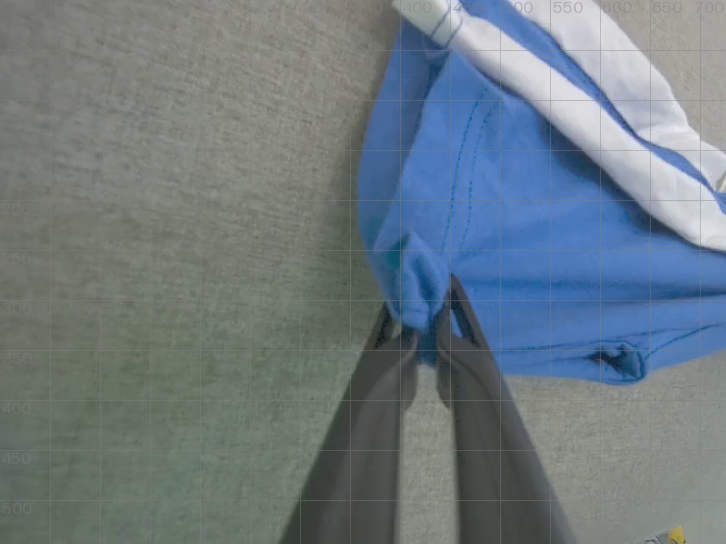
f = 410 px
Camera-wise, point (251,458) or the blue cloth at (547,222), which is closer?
point (251,458)
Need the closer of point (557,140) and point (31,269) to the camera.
point (31,269)
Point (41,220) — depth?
~108mm
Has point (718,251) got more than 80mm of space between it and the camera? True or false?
true
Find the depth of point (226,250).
~124mm
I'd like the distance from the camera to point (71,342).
~112mm
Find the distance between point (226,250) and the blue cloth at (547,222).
~118mm
